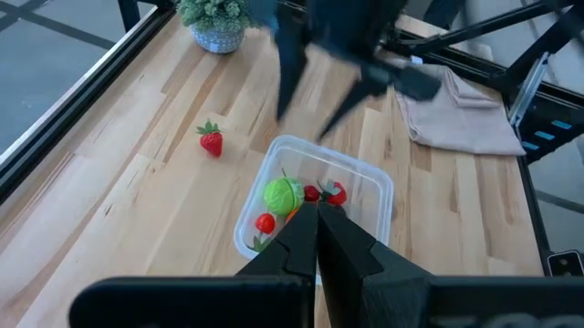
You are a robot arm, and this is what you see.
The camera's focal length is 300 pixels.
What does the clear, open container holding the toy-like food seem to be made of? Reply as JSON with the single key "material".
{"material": "plastic"}
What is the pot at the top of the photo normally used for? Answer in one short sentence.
It is normally used for holding a plant.
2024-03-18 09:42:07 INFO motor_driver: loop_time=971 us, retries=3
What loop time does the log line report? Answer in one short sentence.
The log line reports a loop time of 971 us.
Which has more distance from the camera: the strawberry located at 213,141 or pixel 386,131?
Pixel 386,131, by depth.
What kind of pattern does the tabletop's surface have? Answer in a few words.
Wood grain in joined strips
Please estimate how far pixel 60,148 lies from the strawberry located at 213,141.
I get 0.193 meters.
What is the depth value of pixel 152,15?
Around 0.532 meters.
